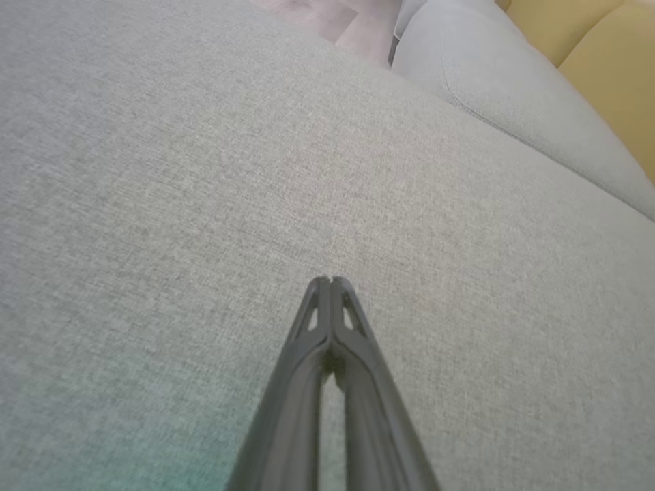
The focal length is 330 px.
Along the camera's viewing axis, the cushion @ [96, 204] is 0.125 meters out.
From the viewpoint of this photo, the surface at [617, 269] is 0.238 meters away.
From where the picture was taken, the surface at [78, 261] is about 0.111 meters away.
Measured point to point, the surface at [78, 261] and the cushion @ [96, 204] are 0.025 meters apart.
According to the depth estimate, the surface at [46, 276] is 0.105 meters from the camera.
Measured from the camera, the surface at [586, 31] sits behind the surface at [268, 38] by 1.011 meters.
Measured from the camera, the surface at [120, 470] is 0.085 meters away.
